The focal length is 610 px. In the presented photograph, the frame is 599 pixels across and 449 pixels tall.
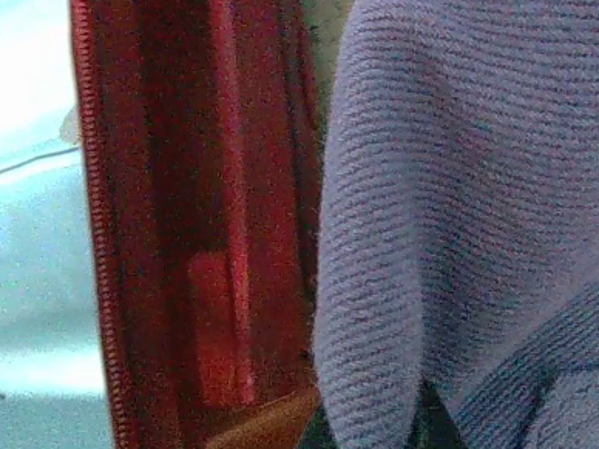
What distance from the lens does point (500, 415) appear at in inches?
5.75

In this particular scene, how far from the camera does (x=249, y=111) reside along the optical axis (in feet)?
0.58

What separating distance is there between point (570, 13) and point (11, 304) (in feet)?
1.09

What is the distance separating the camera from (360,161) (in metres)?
0.09

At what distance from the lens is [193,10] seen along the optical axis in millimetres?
174

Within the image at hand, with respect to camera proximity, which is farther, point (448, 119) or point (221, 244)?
point (221, 244)

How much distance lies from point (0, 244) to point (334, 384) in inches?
12.95

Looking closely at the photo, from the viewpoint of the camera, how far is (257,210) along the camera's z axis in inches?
6.96

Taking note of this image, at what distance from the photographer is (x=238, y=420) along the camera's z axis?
182mm

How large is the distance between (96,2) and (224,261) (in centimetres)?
7.6

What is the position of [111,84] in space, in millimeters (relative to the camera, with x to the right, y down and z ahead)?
(-48, -36, 162)

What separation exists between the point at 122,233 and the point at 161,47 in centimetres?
5.5

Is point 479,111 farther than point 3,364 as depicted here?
No

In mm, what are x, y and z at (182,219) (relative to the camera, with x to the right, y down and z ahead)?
(-32, -1, 174)

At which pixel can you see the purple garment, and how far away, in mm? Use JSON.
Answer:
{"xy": [573, 150], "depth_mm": 105}

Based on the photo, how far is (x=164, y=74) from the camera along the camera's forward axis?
0.17 metres

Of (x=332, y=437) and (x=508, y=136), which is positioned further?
(x=508, y=136)

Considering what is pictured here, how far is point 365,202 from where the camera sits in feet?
0.28
